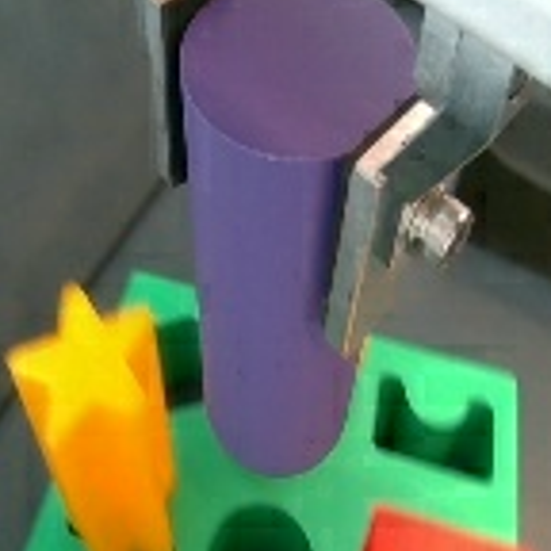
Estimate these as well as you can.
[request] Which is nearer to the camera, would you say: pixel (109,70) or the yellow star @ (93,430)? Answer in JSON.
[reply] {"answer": "yellow star @ (93,430)"}
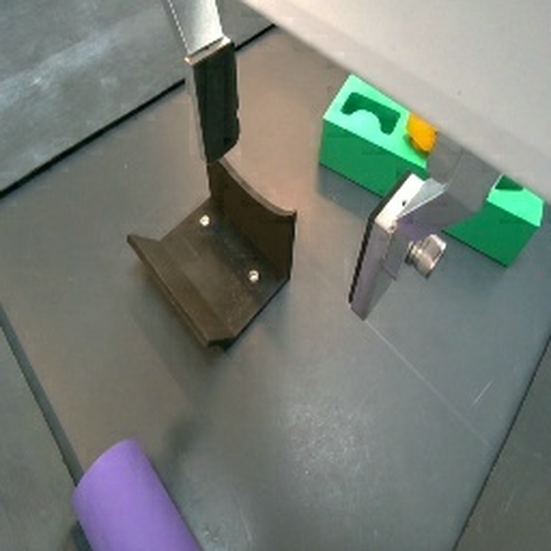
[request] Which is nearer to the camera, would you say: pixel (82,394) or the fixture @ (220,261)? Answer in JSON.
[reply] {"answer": "pixel (82,394)"}
